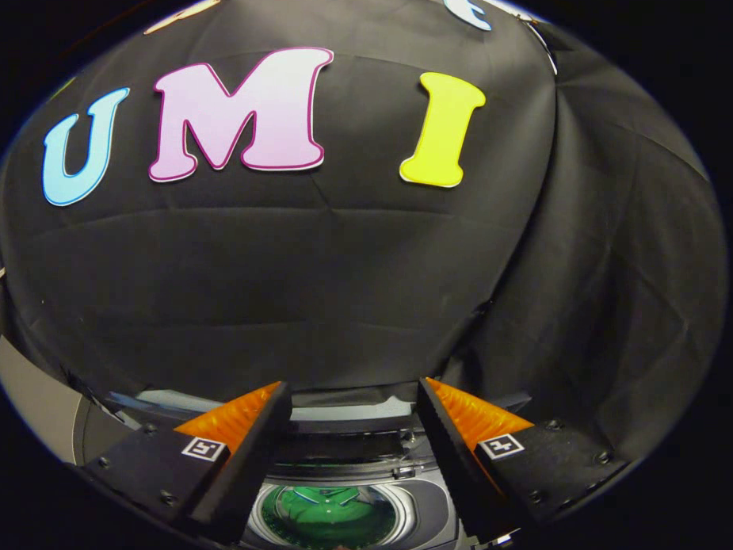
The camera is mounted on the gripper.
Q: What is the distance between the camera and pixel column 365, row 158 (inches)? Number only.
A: 17.6
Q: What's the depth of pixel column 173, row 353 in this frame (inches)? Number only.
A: 23.4
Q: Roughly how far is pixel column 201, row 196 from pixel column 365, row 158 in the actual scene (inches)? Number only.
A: 12.9
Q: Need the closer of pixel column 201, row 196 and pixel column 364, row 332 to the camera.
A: pixel column 201, row 196
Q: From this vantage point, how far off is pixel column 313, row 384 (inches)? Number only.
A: 31.5
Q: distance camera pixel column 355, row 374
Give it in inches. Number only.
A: 32.1
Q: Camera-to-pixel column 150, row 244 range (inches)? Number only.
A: 16.6
